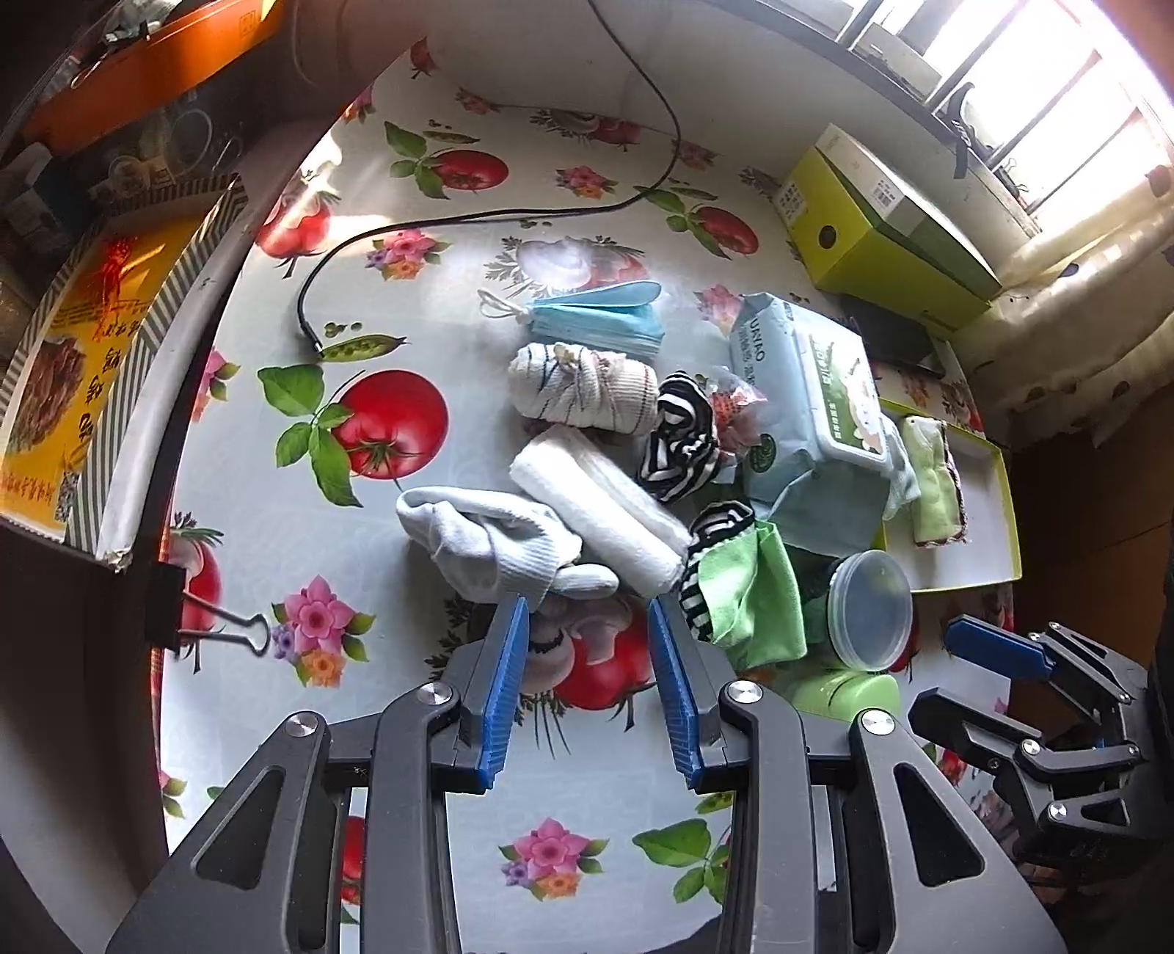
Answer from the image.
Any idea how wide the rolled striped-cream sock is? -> 4.2 centimetres.
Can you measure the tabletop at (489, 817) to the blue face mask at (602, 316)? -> 29.3 centimetres.
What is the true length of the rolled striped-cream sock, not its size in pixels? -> 8.0 centimetres.
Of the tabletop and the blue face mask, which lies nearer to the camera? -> The tabletop.
